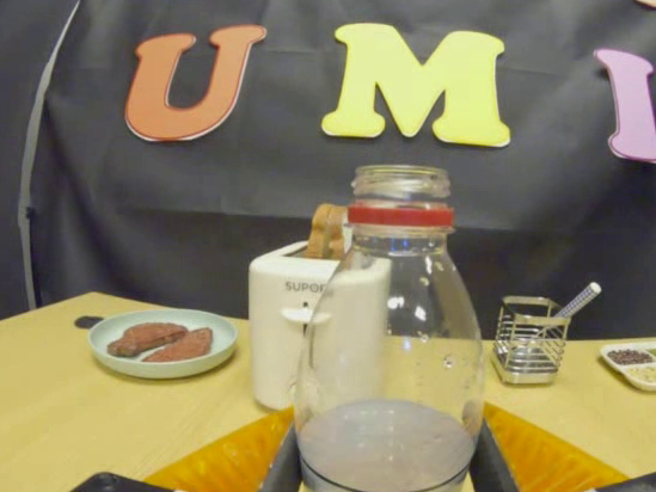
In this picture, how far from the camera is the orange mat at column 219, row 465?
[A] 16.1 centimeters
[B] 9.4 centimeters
[B] 9.4 centimeters

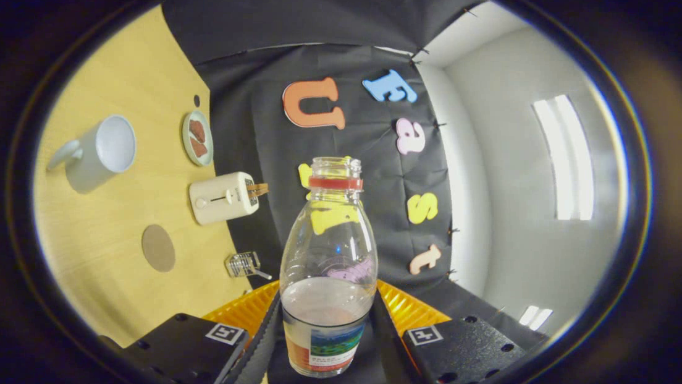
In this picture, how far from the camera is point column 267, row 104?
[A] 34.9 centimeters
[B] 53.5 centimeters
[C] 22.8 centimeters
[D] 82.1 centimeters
[D] 82.1 centimeters

